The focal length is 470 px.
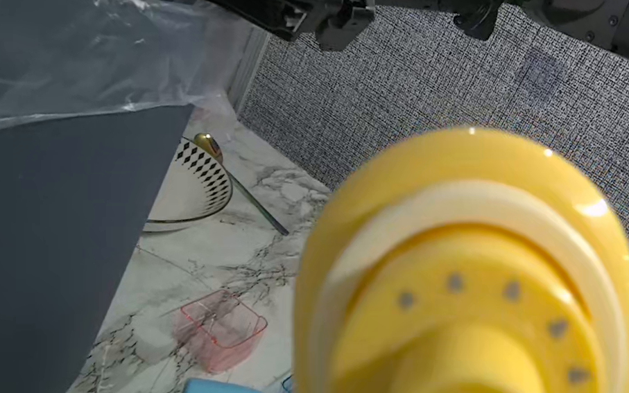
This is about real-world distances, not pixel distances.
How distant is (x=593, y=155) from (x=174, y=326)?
580 mm

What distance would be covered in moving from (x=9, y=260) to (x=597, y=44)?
33.5 cm

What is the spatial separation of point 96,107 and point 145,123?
1.06 inches

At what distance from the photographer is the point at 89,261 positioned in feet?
0.930

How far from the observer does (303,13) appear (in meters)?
0.239

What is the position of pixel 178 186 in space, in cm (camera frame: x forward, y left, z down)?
(63.3, 15.2, -1.4)

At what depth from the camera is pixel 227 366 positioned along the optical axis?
1.476 feet

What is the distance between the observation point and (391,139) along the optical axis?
80.4cm

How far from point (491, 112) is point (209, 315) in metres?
0.485

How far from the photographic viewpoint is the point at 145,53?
8.71 inches

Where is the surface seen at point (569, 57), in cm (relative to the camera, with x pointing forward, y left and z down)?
(61.7, -37.9, -19.5)

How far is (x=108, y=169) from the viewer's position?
0.251 m

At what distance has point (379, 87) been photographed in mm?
796

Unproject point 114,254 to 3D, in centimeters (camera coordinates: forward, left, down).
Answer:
(29.8, 10.2, 2.8)

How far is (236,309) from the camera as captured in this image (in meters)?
0.508

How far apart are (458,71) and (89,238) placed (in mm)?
595

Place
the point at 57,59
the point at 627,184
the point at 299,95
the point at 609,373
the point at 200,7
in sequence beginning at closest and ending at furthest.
the point at 609,373 → the point at 57,59 → the point at 200,7 → the point at 627,184 → the point at 299,95

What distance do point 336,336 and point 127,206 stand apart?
0.768 feet

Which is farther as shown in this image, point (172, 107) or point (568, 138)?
point (568, 138)

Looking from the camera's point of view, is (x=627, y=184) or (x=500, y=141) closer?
(x=500, y=141)

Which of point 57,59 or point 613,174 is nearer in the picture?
point 57,59

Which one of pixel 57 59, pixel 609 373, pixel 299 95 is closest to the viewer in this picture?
pixel 609 373

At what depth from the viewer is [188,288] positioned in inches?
20.03
